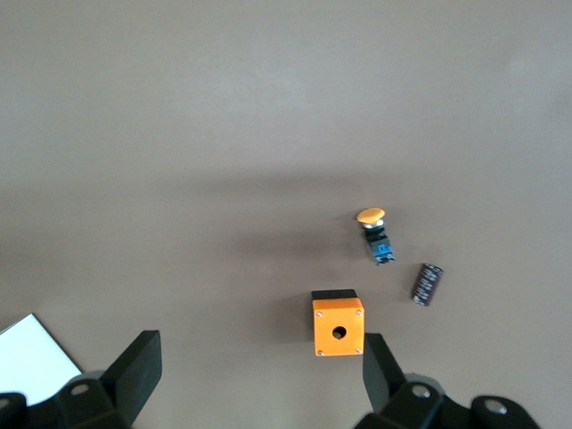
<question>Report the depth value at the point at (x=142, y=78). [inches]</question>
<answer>~18.8 in</answer>
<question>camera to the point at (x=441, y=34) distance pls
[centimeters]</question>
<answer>~46.9 cm</answer>
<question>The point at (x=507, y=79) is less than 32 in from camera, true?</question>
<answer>yep</answer>
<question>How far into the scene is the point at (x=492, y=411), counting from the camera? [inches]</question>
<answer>~3.7 in</answer>
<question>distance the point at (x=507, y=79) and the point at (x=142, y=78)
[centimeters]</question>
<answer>~51.2 cm</answer>
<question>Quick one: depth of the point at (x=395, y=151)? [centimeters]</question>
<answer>~50.8 cm</answer>
